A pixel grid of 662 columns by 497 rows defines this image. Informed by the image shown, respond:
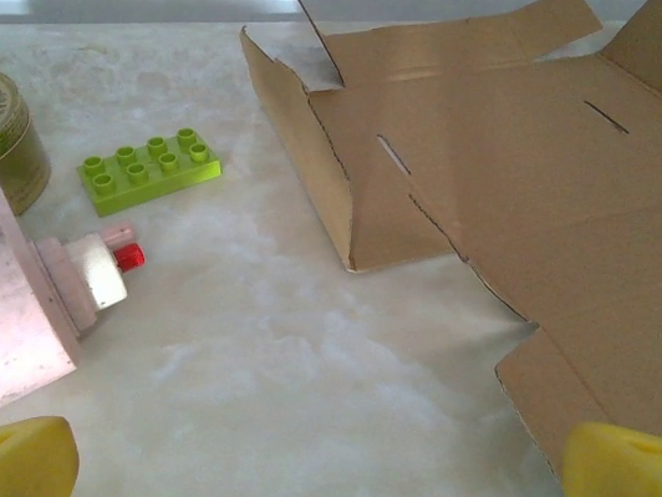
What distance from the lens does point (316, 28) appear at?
0.388 meters

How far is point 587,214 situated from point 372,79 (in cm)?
16.4

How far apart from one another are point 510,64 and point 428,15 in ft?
0.346

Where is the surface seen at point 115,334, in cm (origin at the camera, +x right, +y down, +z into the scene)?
(-8.3, 3.3, 18.3)

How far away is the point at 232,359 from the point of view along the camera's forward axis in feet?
0.587

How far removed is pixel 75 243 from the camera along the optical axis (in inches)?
6.35

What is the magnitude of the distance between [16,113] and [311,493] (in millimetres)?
210

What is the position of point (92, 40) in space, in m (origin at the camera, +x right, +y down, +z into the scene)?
(-0.175, -0.153, 0.357)

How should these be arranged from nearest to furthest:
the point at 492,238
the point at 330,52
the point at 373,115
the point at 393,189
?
the point at 492,238, the point at 393,189, the point at 373,115, the point at 330,52

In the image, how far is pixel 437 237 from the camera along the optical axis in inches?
9.09

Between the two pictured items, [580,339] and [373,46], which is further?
[373,46]

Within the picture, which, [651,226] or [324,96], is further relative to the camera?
[324,96]

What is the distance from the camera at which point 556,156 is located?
0.925 ft

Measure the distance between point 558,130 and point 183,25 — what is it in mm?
285

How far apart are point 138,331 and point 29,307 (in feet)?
0.176

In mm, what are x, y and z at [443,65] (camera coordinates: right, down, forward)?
(80, -130, 354)

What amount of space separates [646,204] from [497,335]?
0.129 meters

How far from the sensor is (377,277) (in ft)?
0.694

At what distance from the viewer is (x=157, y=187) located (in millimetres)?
236

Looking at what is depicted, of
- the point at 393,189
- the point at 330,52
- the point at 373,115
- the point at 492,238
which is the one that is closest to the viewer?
the point at 492,238

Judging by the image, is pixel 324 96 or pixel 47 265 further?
pixel 324 96

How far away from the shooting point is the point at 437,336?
0.191 m

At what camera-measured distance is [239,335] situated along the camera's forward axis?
0.186 m
